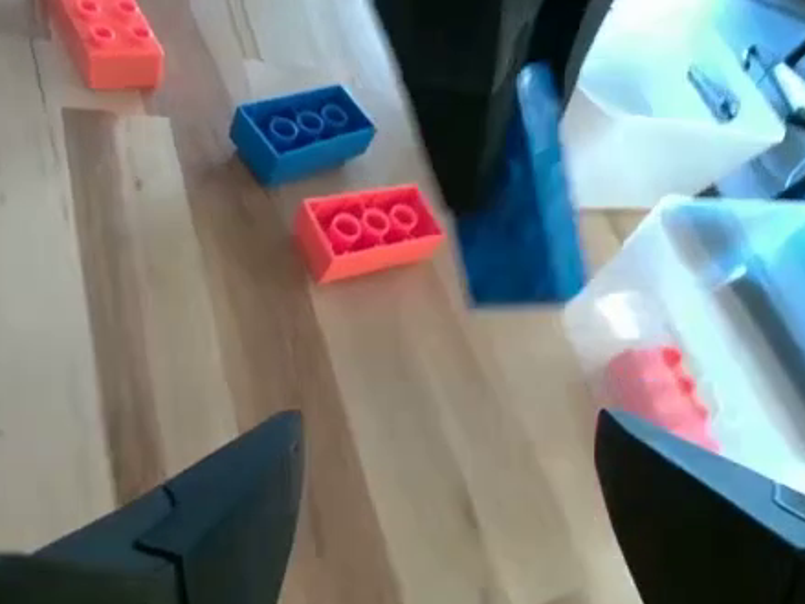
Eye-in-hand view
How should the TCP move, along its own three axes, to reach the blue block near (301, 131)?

The hand-frame displacement from the fingertips to the blue block near (301, 131) is 5.8cm to the left, 4.6cm up and 19.8cm forward.

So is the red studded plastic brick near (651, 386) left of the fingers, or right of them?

For the red studded plastic brick near (651, 386), it's right.

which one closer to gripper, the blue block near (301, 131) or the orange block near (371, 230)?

Closest is the orange block.

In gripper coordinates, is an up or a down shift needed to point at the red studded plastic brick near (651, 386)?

In the gripper frame, the vertical direction toward the red studded plastic brick near (651, 386) is down.

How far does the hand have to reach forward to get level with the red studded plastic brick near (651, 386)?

Roughly 16.0cm ahead of the tips.

